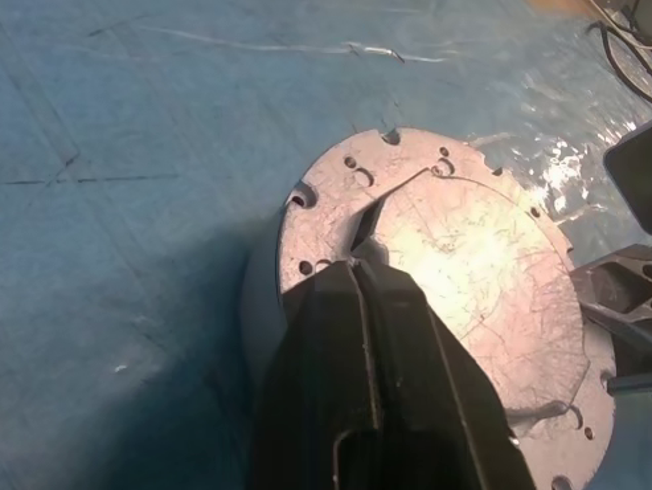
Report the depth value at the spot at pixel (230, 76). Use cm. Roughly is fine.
18
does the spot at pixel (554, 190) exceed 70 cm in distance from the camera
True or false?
false
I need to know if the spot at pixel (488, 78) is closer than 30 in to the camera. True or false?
true
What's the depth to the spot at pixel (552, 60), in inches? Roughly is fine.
18
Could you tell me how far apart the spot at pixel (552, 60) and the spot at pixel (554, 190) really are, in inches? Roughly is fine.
8
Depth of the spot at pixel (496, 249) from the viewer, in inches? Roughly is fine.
5
